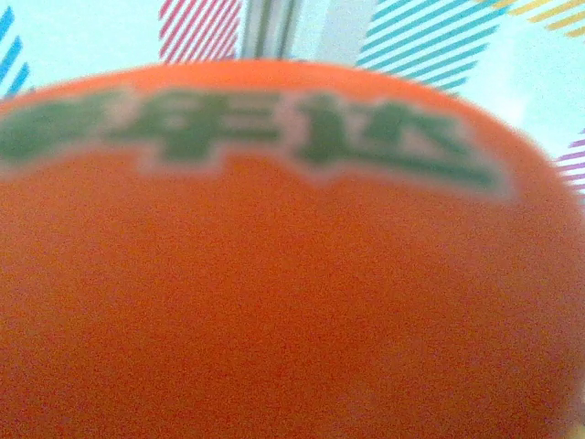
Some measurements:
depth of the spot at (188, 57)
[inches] Seen from the camera, the spot at (188, 57) lies at a depth of 10 inches.
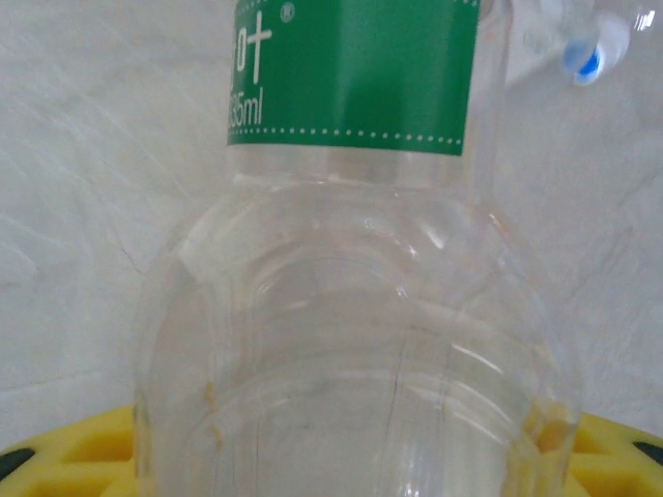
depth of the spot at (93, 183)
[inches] Seen from the camera, the spot at (93, 183) lies at a depth of 8 inches.
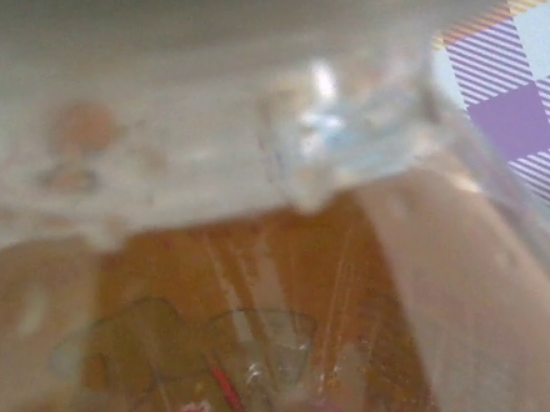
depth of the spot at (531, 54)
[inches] Seen from the camera, the spot at (531, 54) lies at a depth of 24 inches.
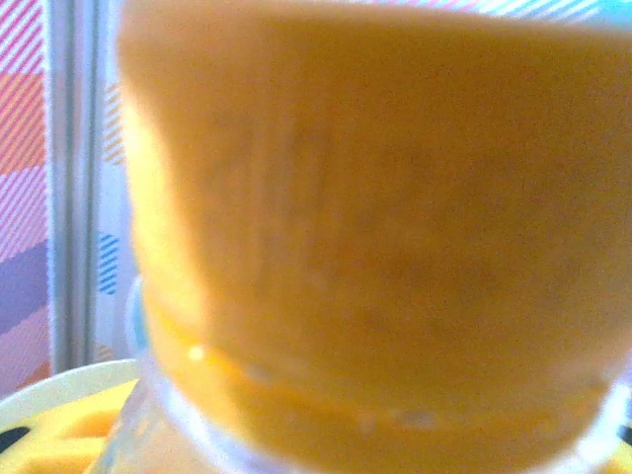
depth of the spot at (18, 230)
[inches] Seen from the camera, the spot at (18, 230) lies at a depth of 15 inches.
